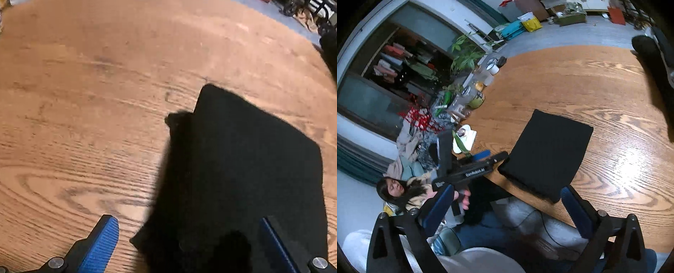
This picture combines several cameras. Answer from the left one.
The Euclidean distance from the wooden table seen at (x=90, y=86) to the folded black garment seen at (x=244, y=186) measures twenty centimetres.
In this image, the depth of point (x=104, y=83) is roughly twenty-five centimetres.
The wooden table seen at (x=90, y=86) has a depth from the camera of twenty-four centimetres.
In this image, the depth of point (x=42, y=203) is roughly seventeen centimetres.
Point (x=334, y=68) and point (x=94, y=120) are sixty-three centimetres apart.
